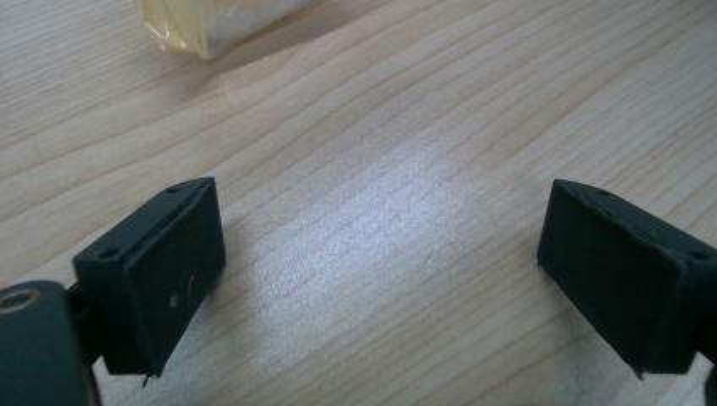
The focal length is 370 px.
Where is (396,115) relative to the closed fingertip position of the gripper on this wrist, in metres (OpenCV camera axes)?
(0.002, -0.034, 0.003)

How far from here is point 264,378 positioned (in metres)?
0.086

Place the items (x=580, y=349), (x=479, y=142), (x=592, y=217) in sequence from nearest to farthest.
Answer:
(x=592, y=217), (x=580, y=349), (x=479, y=142)

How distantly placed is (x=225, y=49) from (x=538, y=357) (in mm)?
132

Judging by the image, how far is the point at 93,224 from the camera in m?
0.100

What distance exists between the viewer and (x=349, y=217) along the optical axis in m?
0.102

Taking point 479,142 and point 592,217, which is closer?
point 592,217

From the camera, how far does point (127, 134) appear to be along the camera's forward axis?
112 mm

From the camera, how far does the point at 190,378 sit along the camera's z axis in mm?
85

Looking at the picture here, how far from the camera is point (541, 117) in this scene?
0.117 m

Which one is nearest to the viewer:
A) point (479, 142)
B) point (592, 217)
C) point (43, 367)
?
point (43, 367)

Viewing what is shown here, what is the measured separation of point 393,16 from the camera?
134mm

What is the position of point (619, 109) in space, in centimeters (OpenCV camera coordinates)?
(8.6, -3.0, 11.9)

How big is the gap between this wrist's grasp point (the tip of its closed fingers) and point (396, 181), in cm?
1.4

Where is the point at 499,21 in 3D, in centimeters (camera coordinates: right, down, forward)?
(5.3, -6.7, 13.5)

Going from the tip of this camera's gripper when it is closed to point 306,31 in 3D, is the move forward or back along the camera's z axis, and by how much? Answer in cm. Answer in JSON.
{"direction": "forward", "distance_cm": 1.8}

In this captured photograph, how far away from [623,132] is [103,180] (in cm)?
15.9

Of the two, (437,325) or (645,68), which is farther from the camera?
(645,68)

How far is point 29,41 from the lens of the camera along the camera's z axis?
127mm

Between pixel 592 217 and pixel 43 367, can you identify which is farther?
pixel 592 217

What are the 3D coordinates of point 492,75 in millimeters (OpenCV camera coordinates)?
(46, -43, 123)

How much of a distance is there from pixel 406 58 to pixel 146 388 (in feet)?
0.398

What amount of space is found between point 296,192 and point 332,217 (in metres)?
0.013

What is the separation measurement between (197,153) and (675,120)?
15.2 cm

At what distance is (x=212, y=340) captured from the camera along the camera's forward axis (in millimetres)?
89

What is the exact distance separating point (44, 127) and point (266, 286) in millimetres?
88

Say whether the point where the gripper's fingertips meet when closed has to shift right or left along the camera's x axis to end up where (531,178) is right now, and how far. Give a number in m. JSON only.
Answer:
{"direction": "right", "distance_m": 0.041}
